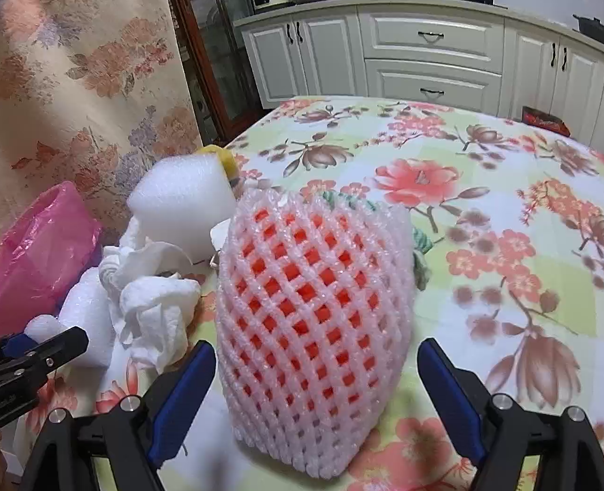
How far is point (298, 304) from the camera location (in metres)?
0.091

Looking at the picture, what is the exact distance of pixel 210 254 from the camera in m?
0.210

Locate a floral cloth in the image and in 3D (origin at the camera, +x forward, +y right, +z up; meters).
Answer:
(506, 250), at (0.163, 0.139, -0.001)

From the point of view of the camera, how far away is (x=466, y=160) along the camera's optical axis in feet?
0.783

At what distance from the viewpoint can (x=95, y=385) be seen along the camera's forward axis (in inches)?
6.32

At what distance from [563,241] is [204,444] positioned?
0.279m

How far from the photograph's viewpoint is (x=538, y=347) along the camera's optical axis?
0.115 metres

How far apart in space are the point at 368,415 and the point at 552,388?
0.359ft

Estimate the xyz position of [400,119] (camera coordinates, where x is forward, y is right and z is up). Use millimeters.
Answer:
(317, 117, 156)

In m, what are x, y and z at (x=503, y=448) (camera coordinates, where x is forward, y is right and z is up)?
(0.045, 0.049, -0.049)

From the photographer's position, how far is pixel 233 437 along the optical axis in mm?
125

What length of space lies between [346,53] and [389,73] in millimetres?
260

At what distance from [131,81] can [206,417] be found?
0.567m

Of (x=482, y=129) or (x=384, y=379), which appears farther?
(x=482, y=129)

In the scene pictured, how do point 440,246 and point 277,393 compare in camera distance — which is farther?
point 440,246

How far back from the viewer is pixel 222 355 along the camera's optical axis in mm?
105

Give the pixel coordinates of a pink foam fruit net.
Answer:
(313,330)

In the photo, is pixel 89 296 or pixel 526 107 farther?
pixel 526 107

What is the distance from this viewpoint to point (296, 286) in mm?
92
